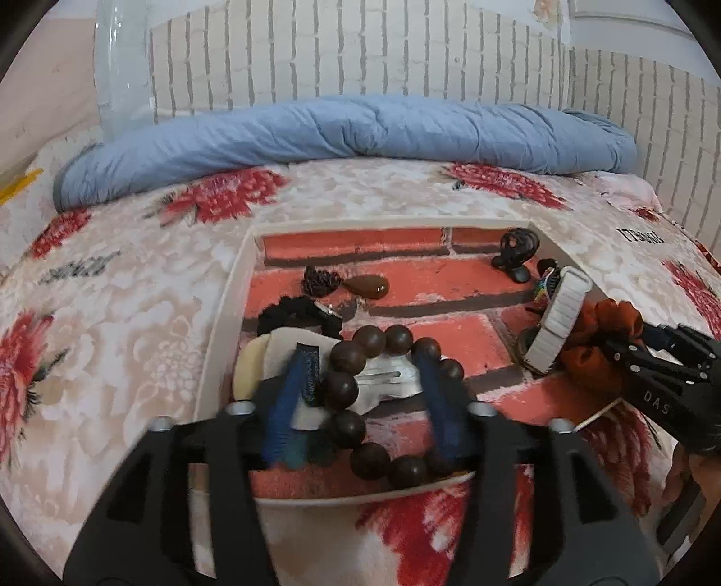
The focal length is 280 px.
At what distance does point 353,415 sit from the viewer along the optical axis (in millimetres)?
118

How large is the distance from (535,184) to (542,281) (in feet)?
1.52

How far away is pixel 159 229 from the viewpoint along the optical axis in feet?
1.12

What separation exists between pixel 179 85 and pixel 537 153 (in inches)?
47.79

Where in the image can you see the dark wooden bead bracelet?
(382, 402)

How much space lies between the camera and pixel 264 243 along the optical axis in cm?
26.6

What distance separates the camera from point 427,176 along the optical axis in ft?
1.64

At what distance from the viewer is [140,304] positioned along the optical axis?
0.21 m

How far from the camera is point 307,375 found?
11.8cm

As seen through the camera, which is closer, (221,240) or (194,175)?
(221,240)

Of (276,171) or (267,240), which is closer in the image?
(267,240)

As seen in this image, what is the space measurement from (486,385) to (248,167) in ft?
1.98

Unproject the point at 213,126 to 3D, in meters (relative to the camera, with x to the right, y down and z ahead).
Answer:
(-0.346, -0.379, 0.511)

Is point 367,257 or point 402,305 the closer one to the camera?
point 402,305

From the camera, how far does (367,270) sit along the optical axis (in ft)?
0.84

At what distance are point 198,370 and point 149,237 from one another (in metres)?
0.29

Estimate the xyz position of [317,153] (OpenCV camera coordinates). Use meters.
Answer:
(-0.095, -0.296, 0.561)

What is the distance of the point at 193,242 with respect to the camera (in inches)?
11.86
